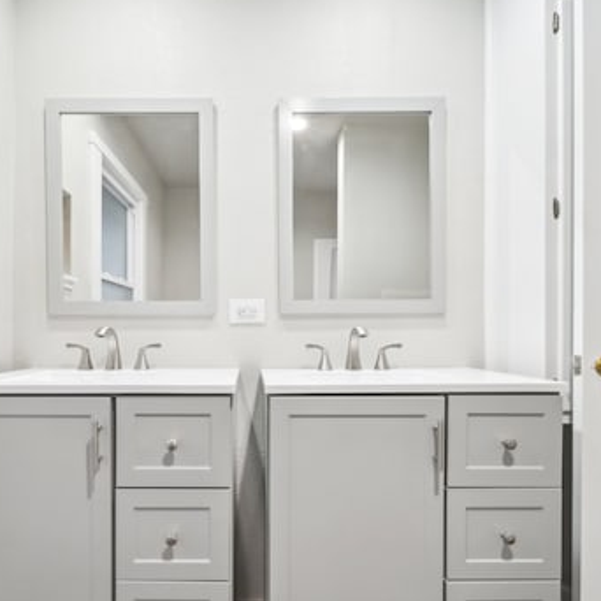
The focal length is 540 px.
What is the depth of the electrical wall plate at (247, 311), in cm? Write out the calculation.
Opposite edges: (228, 311), (266, 311)
True size ≈ 13.9 cm
Apparent size = 266 − 228 = 38 px
Depth = focal length × true size / apparent size = 540 × 13.9 / 38 = 197.5 cm
